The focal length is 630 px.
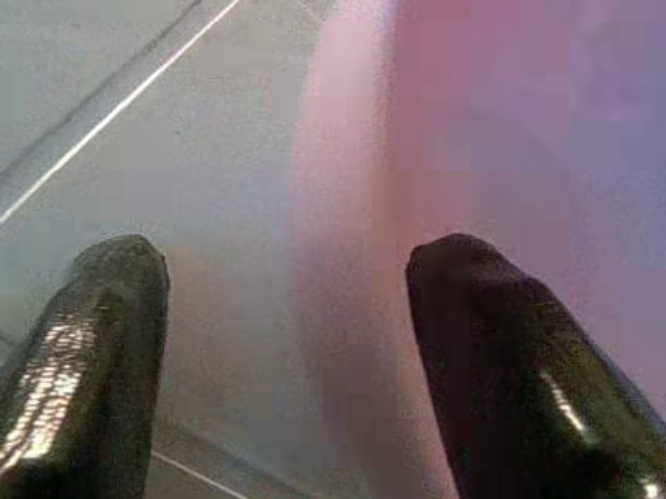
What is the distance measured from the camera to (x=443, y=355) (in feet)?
0.277

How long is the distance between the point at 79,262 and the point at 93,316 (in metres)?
0.024

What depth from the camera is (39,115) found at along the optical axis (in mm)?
107

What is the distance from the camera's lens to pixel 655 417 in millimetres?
66

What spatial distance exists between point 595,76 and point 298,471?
114 millimetres

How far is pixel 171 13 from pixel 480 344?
9.8 cm

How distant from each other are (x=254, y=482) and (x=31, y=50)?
0.087 meters

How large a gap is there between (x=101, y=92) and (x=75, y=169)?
0.019 meters

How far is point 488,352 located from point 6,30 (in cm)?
10.2

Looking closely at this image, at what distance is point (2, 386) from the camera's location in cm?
6.4

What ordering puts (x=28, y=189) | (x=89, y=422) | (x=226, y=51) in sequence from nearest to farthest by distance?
(x=89, y=422) → (x=28, y=189) → (x=226, y=51)

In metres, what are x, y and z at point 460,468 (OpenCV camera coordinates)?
(0.016, 0.027, 0.080)

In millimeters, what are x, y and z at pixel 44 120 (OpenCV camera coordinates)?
(-51, -23, 107)

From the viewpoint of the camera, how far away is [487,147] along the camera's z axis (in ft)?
0.448

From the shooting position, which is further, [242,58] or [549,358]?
[242,58]

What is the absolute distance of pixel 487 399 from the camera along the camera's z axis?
7.2 cm

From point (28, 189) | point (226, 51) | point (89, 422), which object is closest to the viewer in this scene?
point (89, 422)

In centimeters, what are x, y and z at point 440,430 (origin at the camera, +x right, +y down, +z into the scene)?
(1.5, 2.5, 8.9)

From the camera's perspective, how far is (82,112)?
0.111 metres

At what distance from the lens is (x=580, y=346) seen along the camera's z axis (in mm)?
70

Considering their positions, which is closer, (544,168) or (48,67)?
(48,67)

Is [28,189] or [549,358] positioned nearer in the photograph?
[549,358]

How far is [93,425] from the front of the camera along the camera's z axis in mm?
62
